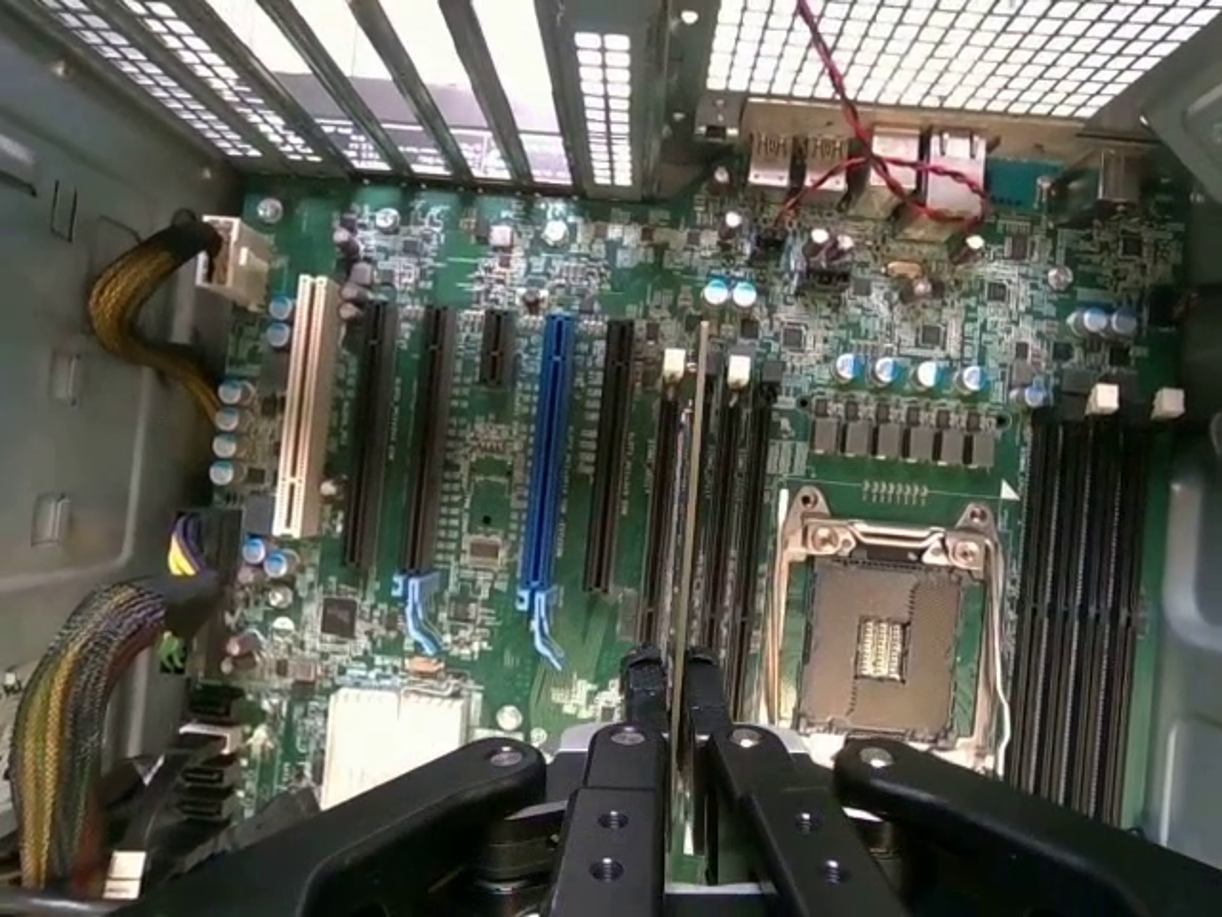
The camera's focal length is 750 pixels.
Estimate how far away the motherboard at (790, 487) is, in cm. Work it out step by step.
Real size: about 31.5 cm
Edge pixels: (213, 478), (1160, 493)
Apparent size = sqrt((1160 - 213)^2 + (493 - 478)^2) = 947 px
Depth = focal length * real size / apparent size = 750 * 31.5 / 947 = 24.9 cm
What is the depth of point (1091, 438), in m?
0.245
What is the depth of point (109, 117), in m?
0.205
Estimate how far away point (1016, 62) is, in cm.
19.0
